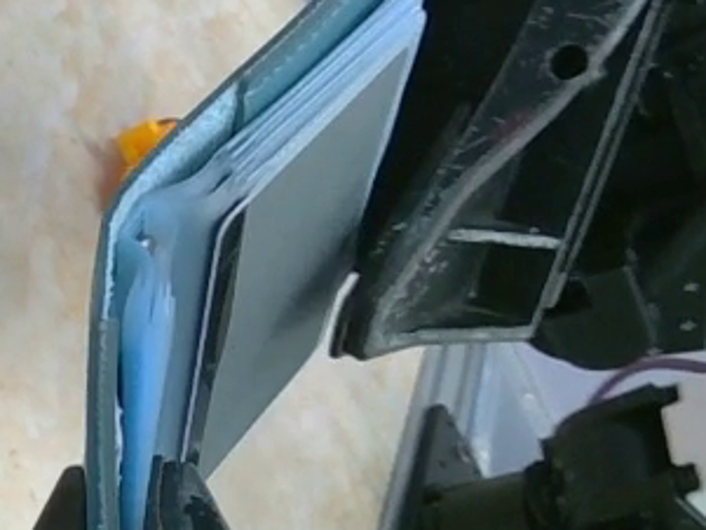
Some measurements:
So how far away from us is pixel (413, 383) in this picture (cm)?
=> 66.1 cm
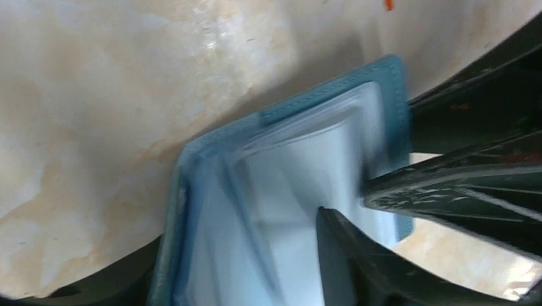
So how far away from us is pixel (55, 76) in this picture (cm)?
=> 11.3 cm
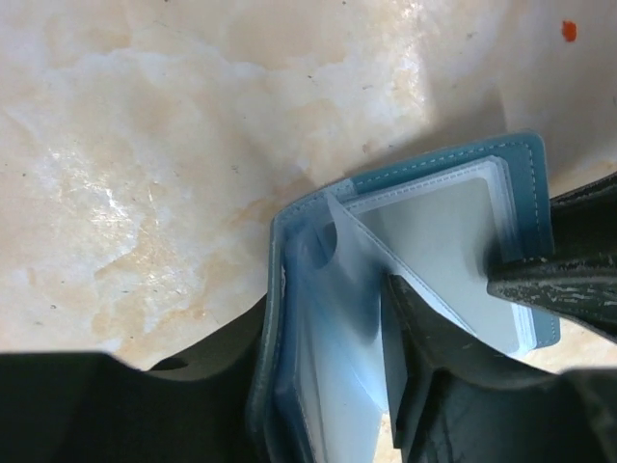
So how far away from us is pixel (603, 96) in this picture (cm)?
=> 13.6 cm
